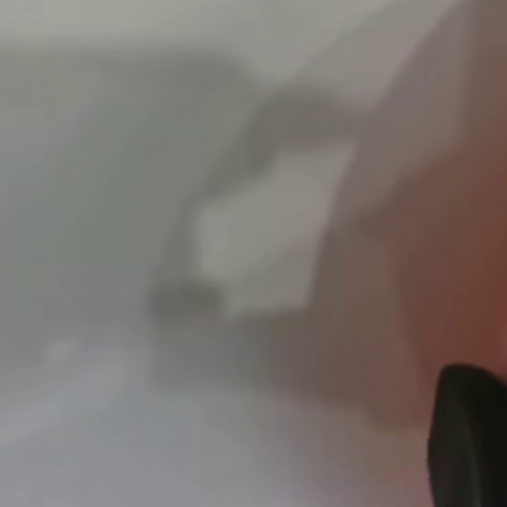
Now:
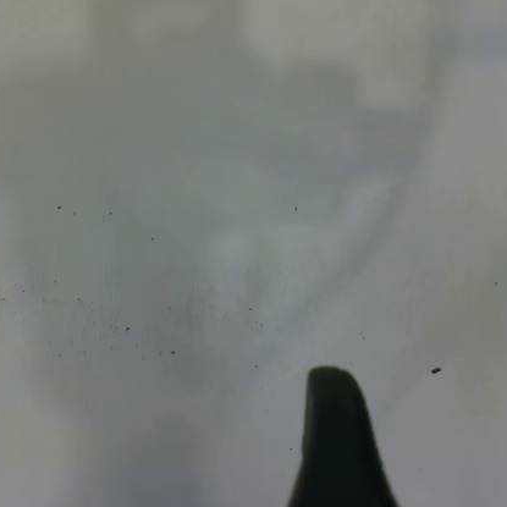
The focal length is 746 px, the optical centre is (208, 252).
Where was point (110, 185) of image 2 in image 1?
out of view
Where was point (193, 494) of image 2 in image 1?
out of view
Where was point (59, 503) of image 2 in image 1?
out of view
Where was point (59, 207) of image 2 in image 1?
out of view
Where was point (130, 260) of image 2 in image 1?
out of view
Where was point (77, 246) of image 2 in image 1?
out of view
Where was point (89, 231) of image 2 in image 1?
out of view
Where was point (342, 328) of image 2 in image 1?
out of view
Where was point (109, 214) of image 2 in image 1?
out of view
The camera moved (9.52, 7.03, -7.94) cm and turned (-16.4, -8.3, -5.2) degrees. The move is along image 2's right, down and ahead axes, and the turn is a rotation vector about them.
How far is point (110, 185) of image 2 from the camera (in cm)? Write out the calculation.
Same point in image 1: out of view, so can't triangulate
Estimated depth ~ 26.6 cm
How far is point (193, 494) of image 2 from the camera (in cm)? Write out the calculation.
Same point in image 1: out of view, so can't triangulate
Estimated depth ~ 32.4 cm
